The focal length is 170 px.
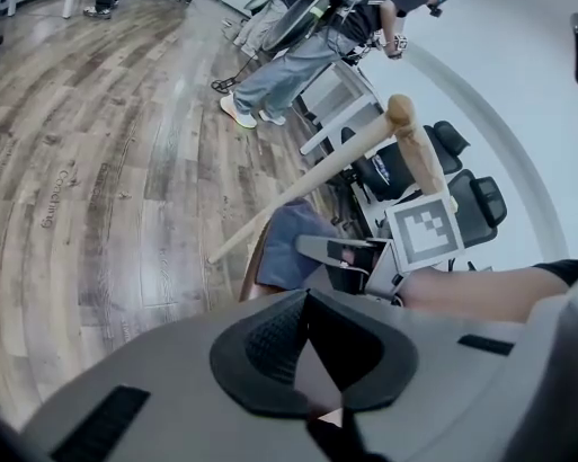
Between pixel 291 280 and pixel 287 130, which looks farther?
pixel 287 130

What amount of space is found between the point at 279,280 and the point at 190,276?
449 mm

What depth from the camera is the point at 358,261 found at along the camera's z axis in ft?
0.562

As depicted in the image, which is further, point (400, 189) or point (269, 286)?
point (400, 189)

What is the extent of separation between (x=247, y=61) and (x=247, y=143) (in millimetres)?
1566

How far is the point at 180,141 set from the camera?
65.7 centimetres

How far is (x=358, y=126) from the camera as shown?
123.6 cm

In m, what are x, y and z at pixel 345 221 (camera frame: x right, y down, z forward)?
(0.461, -0.074, 1.340)

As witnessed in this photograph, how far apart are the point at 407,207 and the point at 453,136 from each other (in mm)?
1440

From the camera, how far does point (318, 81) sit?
63.26 inches

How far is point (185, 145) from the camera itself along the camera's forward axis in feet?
2.190

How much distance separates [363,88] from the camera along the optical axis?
34.20 inches

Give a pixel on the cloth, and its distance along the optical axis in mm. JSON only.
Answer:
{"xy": [287, 255], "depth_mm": 231}

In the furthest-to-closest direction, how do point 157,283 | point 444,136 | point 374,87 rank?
point 374,87, point 444,136, point 157,283

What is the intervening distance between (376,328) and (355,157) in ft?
0.635

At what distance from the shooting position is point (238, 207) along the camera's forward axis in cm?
75.6

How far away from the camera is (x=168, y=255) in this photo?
0.506 meters

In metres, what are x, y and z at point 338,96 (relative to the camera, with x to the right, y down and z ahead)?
(0.537, -1.517, 1.511)
